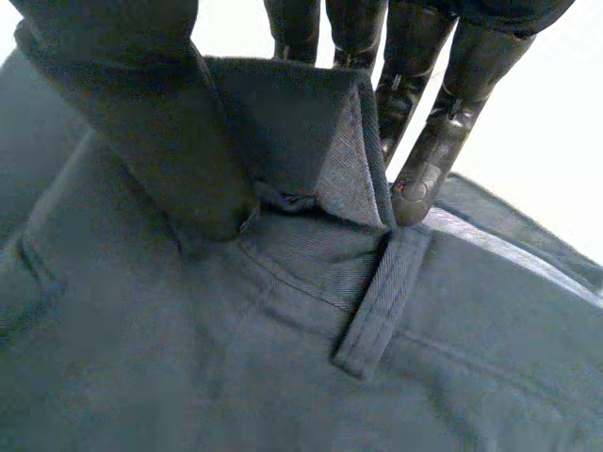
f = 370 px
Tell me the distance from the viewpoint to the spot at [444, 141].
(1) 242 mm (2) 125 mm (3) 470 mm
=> (2) 125 mm
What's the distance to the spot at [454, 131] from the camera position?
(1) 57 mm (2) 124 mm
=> (2) 124 mm
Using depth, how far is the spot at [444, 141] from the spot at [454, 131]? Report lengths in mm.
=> 5 mm
